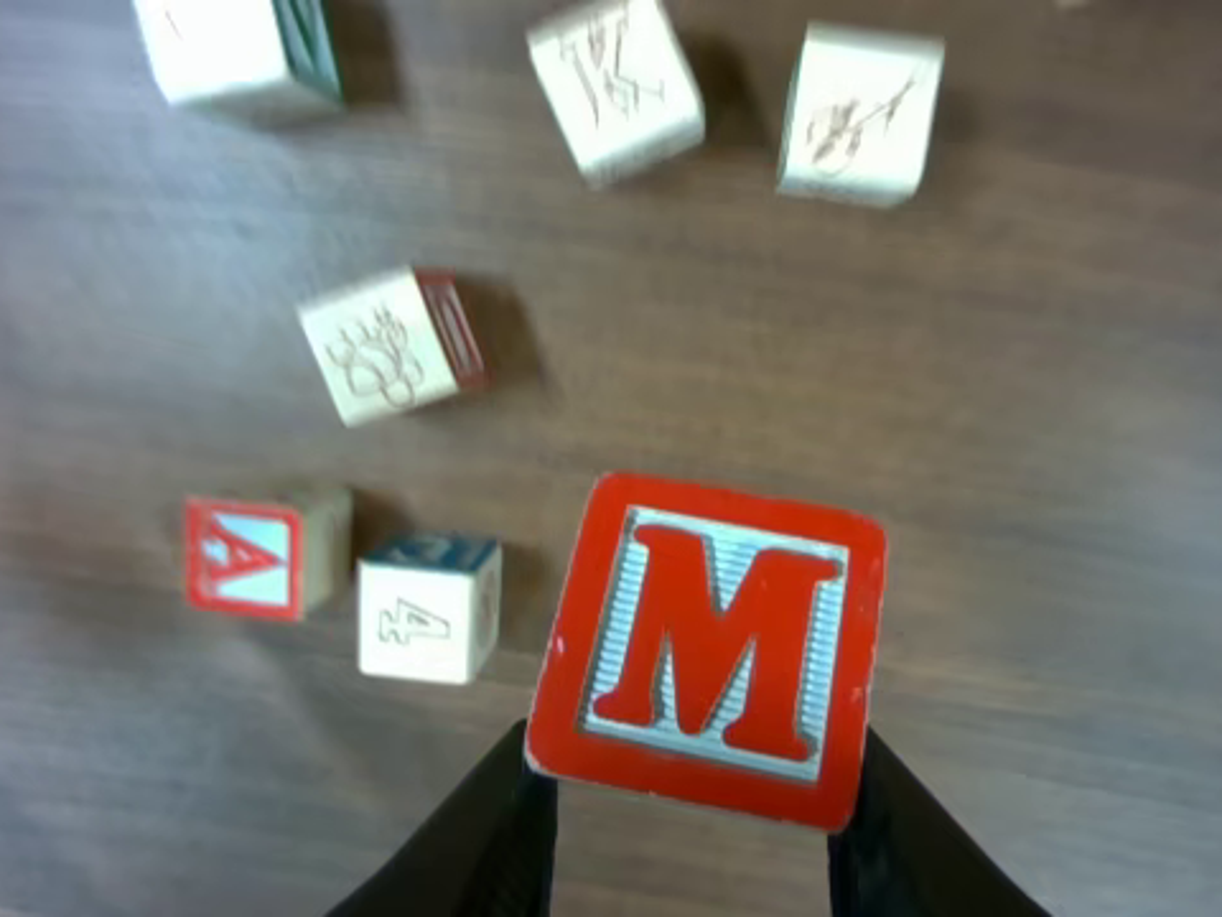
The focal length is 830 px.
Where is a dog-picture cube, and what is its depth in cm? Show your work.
Location: (861, 105)
Edges: (787, 106), (931, 125)
Apparent span = √((931 − 787)² + (125 − 106)²) = 145 px
Physical span ≈ 3.2 cm
Depth = focal length × physical span / apparent span = 830 × 3.2 / 145 = 18.3 cm
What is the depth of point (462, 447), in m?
0.228
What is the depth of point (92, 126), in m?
0.213
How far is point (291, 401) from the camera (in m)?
0.227
